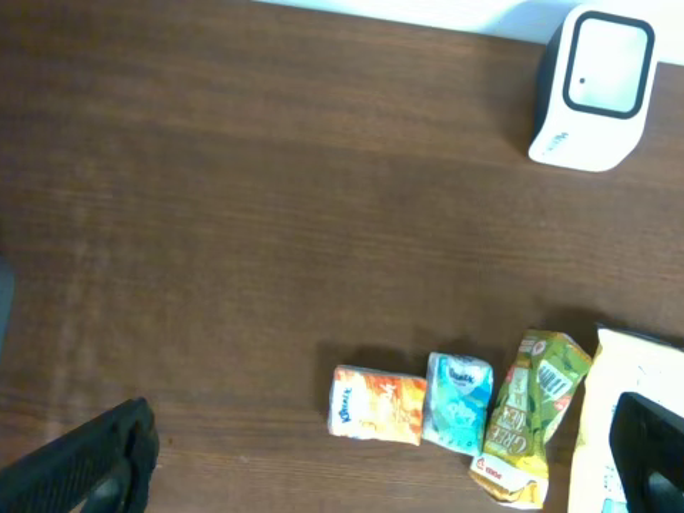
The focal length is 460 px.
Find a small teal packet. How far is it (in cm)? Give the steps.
Pixel: (460, 375)
Endpoints: (452, 448), (462, 356)
Size in the image = √((462 − 452)² + (448 − 356)²) = 93 px
Physical size ≈ 7.2 cm
Depth = focal length × physical size ÷ size in the image = 460 × 7.2 ÷ 93 = 35.6 cm
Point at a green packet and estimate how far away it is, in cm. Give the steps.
Pixel: (552, 364)
Endpoints: (496, 406), (555, 427)
Size in the image = √((555 − 496)² + (427 − 406)²) = 63 px
Physical size ≈ 4.8 cm
Depth = focal length × physical size ÷ size in the image = 460 × 4.8 ÷ 63 = 35.0 cm
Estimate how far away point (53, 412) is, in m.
0.367
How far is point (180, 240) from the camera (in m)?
0.409
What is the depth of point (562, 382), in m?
0.360
